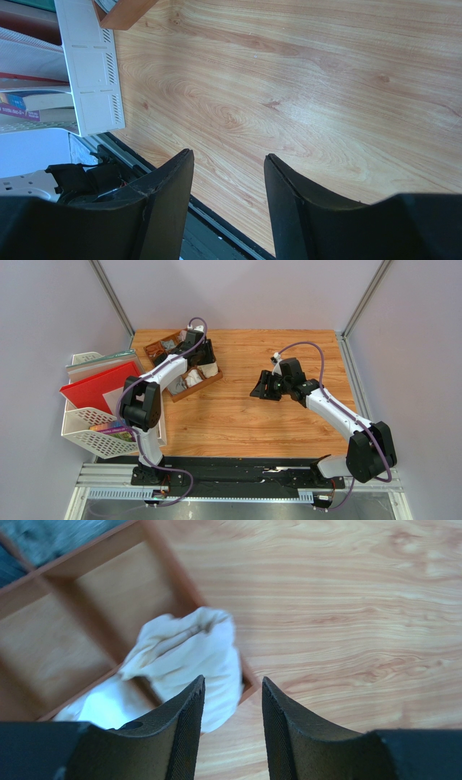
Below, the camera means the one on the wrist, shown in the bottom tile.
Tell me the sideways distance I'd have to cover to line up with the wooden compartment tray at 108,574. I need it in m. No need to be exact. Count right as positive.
-0.12
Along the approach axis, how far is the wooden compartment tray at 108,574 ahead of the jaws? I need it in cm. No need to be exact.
11
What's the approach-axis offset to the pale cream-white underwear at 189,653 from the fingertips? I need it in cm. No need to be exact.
3
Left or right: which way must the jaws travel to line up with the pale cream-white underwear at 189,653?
left
